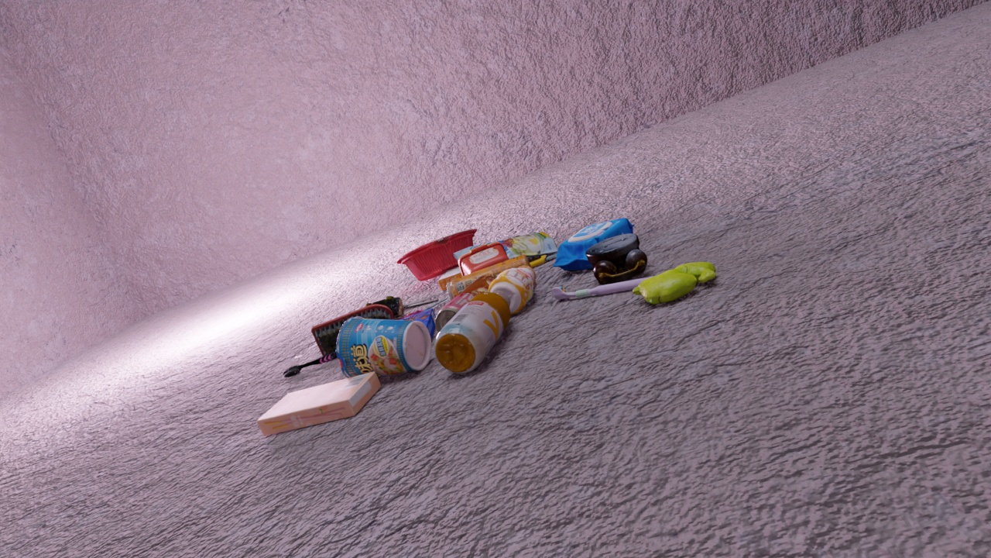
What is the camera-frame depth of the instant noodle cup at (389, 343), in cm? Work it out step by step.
Opposite edges: (335, 348), (432, 344)
True size across the line of sight: about 13.9 cm
Apparent size = sqrt((432 - 335)^2 + (348 - 344)^2) = 97 px
Focal length: about 710 px
Depth = focal length * true size / apparent size = 710 * 13.9 / 97 = 101.7 cm
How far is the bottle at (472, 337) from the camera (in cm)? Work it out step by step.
Opposite edges: (501, 296), (444, 367)
True size across the line of sight: about 12.7 cm
Apparent size = sqrt((501 - 444)^2 + (367 - 296)^2) = 91 px
Depth = focal length * true size / apparent size = 710 * 12.7 / 91 = 99.1 cm
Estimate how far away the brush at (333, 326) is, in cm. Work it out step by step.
Opposite edges: (315, 342), (391, 309)
True size across the line of sight: about 15.0 cm
Apparent size = sqrt((391 - 315)^2 + (342 - 309)^2) = 83 px
Depth = focal length * true size / apparent size = 710 * 15.0 / 83 = 128.3 cm
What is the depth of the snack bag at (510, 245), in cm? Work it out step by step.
Opposite edges: (454, 253), (554, 242)
True size across the line of sight: about 19.8 cm
Apparent size = sqrt((554 - 454)^2 + (253 - 242)^2) = 101 px
Depth = focal length * true size / apparent size = 710 * 19.8 / 101 = 139.2 cm
